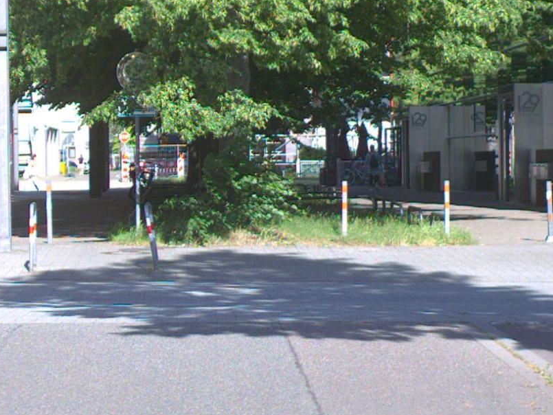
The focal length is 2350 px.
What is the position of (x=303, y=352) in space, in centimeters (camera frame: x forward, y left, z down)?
(1601, -18, 98)

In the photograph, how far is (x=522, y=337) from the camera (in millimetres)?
17227

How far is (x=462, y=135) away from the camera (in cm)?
7537

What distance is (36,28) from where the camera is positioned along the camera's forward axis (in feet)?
120

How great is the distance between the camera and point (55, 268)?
96.4ft

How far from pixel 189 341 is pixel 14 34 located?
17.1 meters

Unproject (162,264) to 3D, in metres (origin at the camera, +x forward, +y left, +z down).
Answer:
(29.83, 1.45, 0.71)

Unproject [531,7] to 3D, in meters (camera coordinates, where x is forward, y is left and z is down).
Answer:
(36.37, -3.92, -3.06)

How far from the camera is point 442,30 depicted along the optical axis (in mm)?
36118

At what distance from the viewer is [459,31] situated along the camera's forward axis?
36131mm

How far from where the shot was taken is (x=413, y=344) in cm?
1644

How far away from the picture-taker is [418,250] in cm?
3299

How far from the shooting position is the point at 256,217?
116 ft
